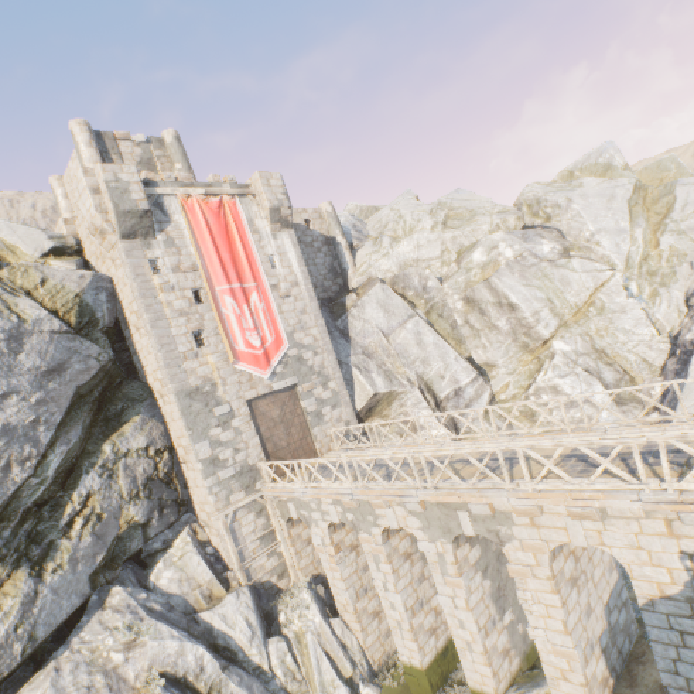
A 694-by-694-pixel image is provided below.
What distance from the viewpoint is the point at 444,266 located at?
3116cm

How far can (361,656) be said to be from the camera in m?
17.5

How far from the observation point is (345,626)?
1800 centimetres

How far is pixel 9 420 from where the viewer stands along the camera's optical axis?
14.7m

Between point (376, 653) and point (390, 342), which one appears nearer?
point (376, 653)

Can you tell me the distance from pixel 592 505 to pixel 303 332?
54.1 ft

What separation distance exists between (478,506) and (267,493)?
34.9 ft

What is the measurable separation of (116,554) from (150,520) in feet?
5.29

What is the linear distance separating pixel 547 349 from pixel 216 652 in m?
22.2

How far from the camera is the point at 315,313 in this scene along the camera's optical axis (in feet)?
80.4

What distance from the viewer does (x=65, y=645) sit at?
14191 mm

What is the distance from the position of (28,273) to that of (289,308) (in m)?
10.9

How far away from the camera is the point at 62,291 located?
61.8 feet

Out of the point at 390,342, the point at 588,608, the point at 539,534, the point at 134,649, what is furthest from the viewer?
the point at 390,342

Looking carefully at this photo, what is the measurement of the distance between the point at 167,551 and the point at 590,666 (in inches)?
608

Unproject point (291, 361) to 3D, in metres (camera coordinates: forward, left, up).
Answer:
(22.82, 2.74, -0.77)

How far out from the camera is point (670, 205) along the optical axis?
91.0 ft

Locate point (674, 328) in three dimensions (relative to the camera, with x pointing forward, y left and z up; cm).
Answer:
(2386, -1753, 93)

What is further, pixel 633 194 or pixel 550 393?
pixel 633 194

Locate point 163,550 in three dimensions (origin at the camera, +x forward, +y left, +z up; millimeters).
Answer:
(18389, 7563, -8438)

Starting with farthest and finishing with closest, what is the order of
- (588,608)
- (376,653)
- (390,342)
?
(390,342) → (376,653) → (588,608)

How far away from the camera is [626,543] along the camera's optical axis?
9666 millimetres

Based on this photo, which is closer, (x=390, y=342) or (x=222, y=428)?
(x=222, y=428)
